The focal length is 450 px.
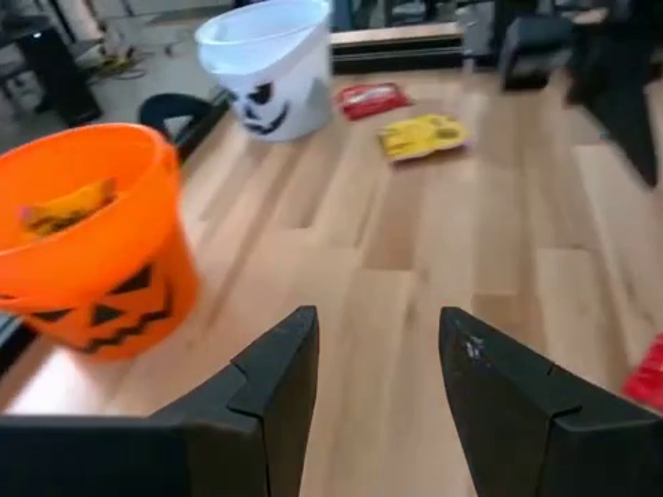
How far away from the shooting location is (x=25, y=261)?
23.2 centimetres

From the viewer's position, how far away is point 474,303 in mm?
298

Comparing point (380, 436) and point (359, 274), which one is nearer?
point (380, 436)

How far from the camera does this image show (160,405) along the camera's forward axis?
281mm

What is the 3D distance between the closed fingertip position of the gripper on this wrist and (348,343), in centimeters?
18.7

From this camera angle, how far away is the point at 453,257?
0.332 meters

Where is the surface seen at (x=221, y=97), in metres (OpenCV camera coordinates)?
(-0.144, -0.199, 0.594)

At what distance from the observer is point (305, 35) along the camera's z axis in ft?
1.431

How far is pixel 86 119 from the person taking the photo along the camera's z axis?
305.2 cm

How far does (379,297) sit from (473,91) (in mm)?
333

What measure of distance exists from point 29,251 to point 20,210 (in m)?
0.126

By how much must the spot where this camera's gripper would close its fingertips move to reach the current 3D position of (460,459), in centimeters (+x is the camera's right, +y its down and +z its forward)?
(5.3, 8.8, 11.7)

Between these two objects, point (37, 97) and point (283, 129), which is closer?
point (283, 129)

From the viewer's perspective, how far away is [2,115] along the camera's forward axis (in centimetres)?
337.9

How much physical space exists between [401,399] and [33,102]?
4.048 meters

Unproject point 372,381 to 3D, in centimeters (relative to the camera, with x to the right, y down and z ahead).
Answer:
(2.5, 8.0, 26.8)

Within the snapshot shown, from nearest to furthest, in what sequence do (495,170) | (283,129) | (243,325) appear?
(243,325)
(495,170)
(283,129)

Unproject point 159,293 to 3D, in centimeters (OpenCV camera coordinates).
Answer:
(-11.5, 3.0, 30.1)

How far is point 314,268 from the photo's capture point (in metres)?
0.350

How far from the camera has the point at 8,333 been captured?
12.99 inches

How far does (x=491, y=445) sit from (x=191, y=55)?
13.426 feet

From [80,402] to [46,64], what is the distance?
323.5 cm

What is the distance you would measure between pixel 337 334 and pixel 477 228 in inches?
5.64

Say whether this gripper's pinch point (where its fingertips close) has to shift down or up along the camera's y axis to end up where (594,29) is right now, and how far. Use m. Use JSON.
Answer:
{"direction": "up", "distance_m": 0.143}

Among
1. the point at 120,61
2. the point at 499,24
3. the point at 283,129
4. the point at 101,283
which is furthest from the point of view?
the point at 120,61

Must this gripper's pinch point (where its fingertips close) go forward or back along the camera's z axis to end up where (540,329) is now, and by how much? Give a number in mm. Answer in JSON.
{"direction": "forward", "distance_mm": 164}

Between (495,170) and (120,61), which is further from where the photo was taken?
(120,61)
